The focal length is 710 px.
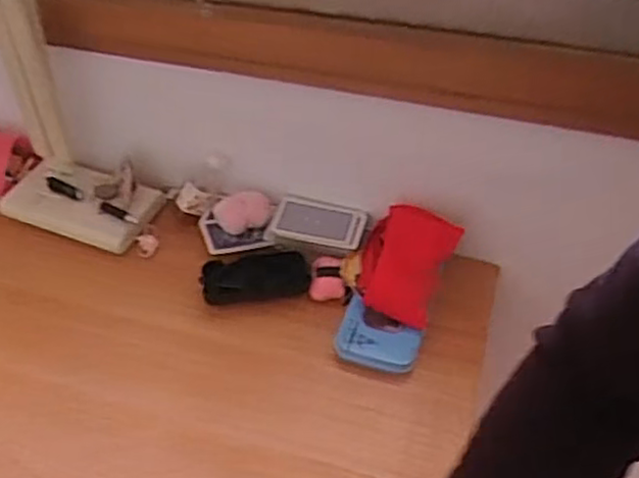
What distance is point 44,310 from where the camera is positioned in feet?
2.292

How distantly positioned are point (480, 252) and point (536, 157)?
126 millimetres

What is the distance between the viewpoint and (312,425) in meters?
0.620

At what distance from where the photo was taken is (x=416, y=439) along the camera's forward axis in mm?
616

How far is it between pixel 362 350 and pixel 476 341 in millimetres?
126

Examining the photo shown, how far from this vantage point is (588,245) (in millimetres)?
742

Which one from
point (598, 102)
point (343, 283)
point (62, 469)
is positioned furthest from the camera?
point (343, 283)

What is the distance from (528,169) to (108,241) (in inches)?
17.31

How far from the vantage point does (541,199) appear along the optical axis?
2.393ft

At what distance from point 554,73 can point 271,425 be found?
0.399m

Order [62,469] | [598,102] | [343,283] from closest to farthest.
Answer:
[62,469], [598,102], [343,283]

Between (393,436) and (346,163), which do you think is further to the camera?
(346,163)

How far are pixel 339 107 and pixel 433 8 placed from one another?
0.408 ft

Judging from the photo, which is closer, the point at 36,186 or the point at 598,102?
the point at 598,102

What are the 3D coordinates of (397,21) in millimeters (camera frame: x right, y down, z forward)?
(69, -195, 661)

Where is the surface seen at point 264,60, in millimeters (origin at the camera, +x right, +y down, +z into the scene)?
(-54, -172, 696)

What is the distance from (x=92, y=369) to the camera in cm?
65.2

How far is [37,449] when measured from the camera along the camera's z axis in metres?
0.585

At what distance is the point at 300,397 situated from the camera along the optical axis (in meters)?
0.641

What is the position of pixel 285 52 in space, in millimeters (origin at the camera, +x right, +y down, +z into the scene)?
(-34, -177, 686)

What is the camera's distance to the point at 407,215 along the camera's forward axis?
73.1cm

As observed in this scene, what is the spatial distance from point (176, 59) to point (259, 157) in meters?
0.135

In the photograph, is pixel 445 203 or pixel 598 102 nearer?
pixel 598 102
